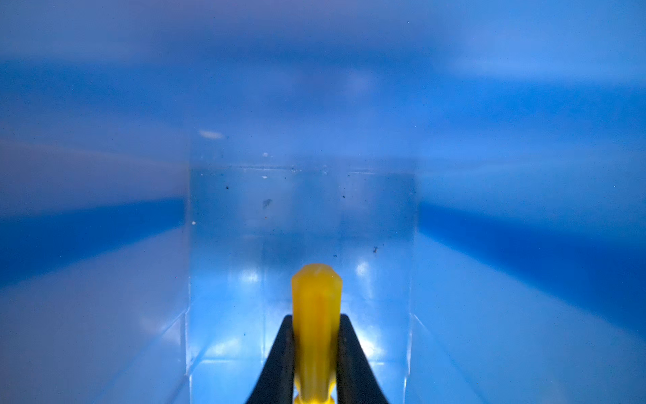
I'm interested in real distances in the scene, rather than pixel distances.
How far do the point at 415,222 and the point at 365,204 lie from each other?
2.9 cm

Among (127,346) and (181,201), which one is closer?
(127,346)

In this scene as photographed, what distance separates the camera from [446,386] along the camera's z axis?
0.328ft

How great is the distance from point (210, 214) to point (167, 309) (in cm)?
4.7

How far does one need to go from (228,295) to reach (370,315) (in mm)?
83

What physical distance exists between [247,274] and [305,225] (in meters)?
0.04

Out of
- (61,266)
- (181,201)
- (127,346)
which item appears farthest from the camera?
(181,201)

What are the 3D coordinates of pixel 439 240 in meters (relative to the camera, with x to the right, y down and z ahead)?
(0.053, 0.016, 0.106)

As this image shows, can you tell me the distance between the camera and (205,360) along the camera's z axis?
13.3cm

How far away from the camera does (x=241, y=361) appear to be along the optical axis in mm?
134

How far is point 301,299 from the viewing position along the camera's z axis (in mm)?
76

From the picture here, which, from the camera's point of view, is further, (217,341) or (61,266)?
(217,341)

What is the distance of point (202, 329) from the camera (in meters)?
0.13

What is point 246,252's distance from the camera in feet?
0.42

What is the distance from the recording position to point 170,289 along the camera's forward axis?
0.11 meters

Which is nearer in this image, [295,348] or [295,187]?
[295,348]

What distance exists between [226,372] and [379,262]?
4.27 inches

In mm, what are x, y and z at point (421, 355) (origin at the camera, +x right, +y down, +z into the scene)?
(52, 75, 122)

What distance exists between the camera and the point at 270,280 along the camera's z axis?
0.13 metres

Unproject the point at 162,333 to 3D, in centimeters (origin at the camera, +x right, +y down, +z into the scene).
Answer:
(-7.7, 5.8, 10.8)

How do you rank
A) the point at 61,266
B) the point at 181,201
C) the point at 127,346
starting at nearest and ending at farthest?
1. the point at 61,266
2. the point at 127,346
3. the point at 181,201

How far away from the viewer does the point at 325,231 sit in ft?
0.43

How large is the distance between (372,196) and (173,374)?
137 mm
